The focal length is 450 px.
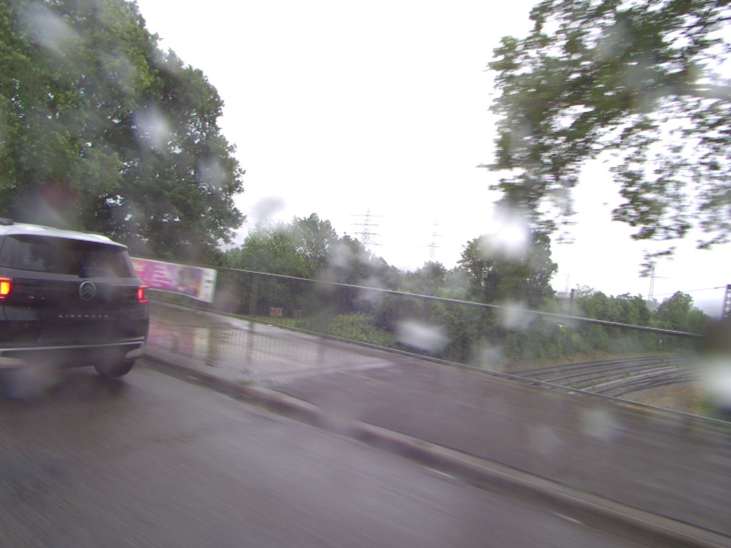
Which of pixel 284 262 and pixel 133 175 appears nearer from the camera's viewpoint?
pixel 133 175

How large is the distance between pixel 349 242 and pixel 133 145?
42.8 m

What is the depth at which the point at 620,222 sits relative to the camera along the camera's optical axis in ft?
40.6

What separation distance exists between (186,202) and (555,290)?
54424 mm

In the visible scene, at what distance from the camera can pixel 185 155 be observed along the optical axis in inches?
1340

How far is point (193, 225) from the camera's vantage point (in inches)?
1254

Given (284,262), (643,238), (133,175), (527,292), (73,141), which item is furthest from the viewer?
(527,292)

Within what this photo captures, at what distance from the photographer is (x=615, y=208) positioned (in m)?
12.4

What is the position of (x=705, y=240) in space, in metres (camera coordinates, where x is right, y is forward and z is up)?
(9.71, 12.63, 0.91)

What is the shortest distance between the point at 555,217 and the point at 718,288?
26.7 meters

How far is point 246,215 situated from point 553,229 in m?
31.8

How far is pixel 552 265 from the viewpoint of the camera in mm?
67927

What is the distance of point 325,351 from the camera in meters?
8.98

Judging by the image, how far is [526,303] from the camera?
6848 cm

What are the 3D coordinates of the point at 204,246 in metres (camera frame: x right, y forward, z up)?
(-12.61, 35.77, 2.08)

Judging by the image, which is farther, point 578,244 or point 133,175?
point 133,175

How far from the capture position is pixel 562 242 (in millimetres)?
10164

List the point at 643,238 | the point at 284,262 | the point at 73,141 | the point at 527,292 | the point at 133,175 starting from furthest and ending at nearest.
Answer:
the point at 527,292 → the point at 284,262 → the point at 133,175 → the point at 73,141 → the point at 643,238

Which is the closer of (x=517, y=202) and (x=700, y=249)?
(x=517, y=202)

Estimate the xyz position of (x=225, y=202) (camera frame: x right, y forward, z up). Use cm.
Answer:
(-1151, 3760, 561)

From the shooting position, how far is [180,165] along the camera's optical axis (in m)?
35.0

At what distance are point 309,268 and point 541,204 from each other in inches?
2353

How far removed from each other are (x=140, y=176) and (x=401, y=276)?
47.7 m
